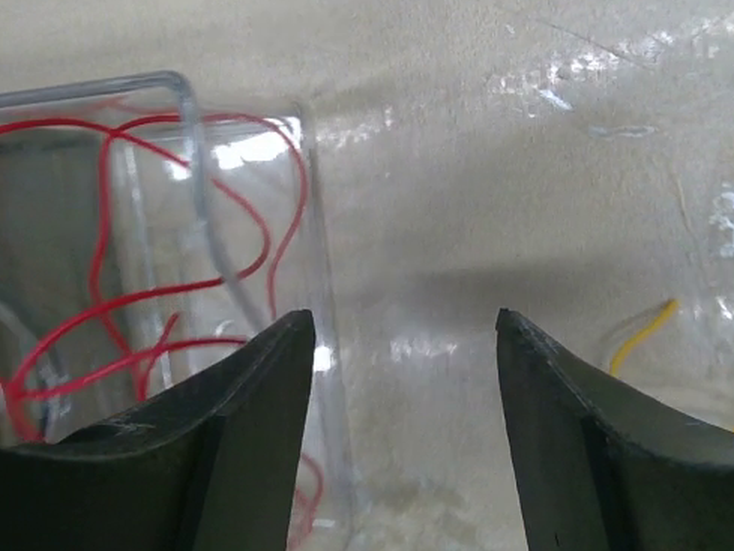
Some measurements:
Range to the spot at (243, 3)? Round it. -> 0.18 meters
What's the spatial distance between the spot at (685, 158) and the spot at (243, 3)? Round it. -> 0.14 meters
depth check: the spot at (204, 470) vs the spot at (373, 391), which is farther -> the spot at (373, 391)
